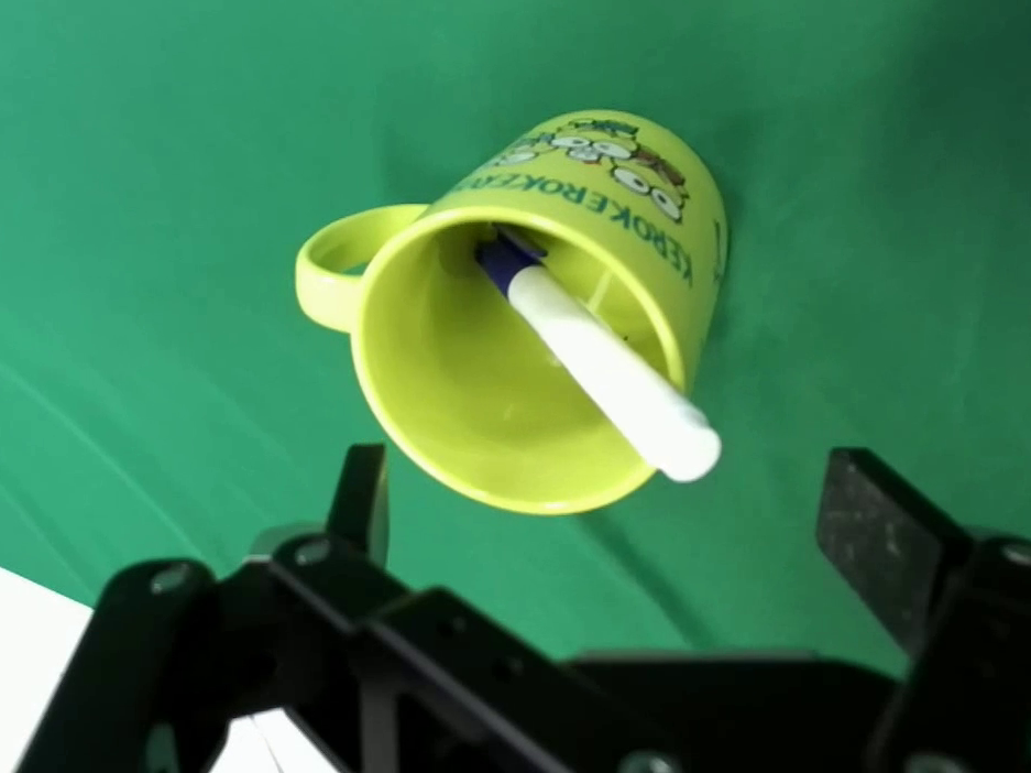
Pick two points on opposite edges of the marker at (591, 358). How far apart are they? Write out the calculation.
True size ≈ 1.4 cm
Endpoints: (573, 377), (615, 336)
Apparent size = sqrt((615 - 573)^2 + (377 - 336)^2) = 59 px
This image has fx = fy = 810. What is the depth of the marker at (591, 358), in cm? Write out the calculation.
Distance = focal length * true size / apparent size = 810 * 1.4 / 59 = 19.2 cm
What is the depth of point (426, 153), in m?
0.283
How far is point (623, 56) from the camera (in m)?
0.242
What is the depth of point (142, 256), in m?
0.360
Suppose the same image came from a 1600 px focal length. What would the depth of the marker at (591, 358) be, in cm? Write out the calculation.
Distance = focal length * true size / apparent size = 1600 * 1.4 / 59 = 38.0 cm
